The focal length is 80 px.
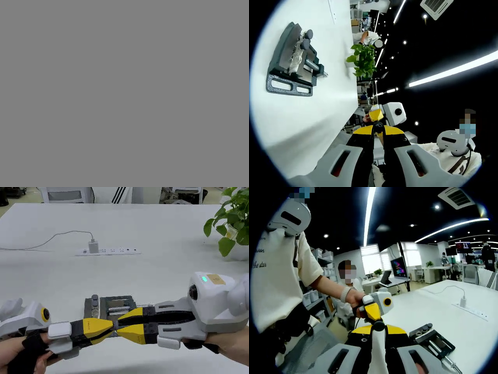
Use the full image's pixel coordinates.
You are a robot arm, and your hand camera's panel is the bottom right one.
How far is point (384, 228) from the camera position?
92.0cm

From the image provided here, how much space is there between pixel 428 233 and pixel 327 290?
5.098 metres

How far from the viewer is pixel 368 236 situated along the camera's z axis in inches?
127.41

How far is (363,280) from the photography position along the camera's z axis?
10.019 ft

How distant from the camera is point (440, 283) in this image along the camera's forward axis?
77.6 centimetres

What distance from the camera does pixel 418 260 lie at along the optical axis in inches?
180.01

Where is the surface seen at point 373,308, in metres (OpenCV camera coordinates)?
(-0.007, 0.041, 0.151)

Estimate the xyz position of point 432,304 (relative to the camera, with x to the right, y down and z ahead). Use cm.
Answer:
(34.5, 11.5, 42.1)

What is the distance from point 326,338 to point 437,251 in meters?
6.886

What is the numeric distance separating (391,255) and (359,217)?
3012 millimetres

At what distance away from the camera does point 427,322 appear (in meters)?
0.297

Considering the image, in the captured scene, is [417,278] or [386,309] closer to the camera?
[386,309]

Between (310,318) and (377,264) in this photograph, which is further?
(377,264)

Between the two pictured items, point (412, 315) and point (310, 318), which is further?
point (412, 315)

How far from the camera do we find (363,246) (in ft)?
13.941

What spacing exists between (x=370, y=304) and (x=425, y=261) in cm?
567.7

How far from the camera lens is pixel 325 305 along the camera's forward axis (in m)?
1.688
